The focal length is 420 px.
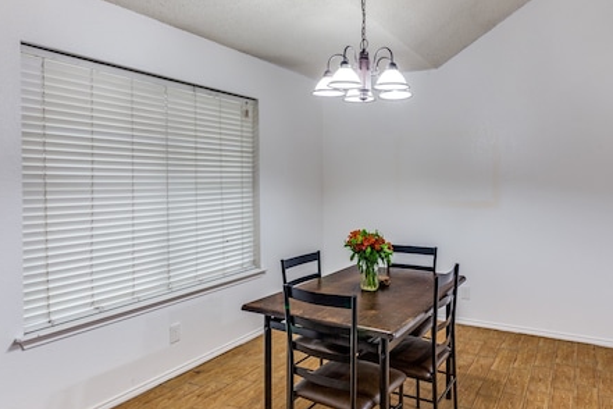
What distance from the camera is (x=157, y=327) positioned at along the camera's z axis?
3106mm

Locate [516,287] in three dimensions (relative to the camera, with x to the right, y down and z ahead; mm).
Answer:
(1927, 756, 3694)

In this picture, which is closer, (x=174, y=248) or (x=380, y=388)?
(x=380, y=388)

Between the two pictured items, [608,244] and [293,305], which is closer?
[293,305]

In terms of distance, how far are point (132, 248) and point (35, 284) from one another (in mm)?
583

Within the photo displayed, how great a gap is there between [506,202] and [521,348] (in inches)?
49.4

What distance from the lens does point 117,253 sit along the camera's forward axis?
292cm

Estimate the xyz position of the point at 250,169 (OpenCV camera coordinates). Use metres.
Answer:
(-0.48, -0.33, 3.91)

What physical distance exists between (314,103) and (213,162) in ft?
5.03

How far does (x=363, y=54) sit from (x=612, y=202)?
254cm

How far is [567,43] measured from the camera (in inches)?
131

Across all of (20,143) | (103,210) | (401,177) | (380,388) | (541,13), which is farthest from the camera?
(401,177)

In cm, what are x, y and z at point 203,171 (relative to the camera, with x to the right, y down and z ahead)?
(-79, -27, 345)

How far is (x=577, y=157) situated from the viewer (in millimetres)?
3342

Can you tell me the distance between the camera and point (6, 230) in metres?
2.36

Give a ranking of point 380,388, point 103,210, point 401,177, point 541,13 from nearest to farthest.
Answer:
point 380,388 → point 103,210 → point 541,13 → point 401,177

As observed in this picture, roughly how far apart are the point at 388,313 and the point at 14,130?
6.96 feet

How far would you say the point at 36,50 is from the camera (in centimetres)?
246

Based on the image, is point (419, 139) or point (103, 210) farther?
point (419, 139)

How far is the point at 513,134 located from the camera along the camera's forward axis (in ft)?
11.8

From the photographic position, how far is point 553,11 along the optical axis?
11.0ft

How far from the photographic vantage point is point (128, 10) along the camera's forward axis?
280cm

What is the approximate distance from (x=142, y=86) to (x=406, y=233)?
272cm
